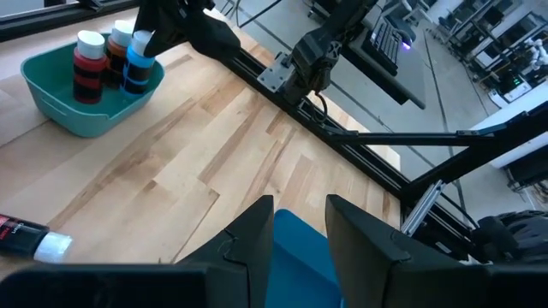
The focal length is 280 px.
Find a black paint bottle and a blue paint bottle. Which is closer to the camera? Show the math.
Black paint bottle: pixel (29, 242), depth ≈ 24.9 cm
Blue paint bottle: pixel (138, 68), depth ≈ 36.3 cm
Compare the depths: 24.9 < 36.3
Closer to the camera: black paint bottle
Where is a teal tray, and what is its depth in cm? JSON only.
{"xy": [88, 120], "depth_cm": 32.3}
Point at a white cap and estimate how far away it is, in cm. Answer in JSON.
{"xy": [54, 245], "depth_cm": 25.7}
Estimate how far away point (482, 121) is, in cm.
379.4
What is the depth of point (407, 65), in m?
1.12
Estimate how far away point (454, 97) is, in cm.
415.6
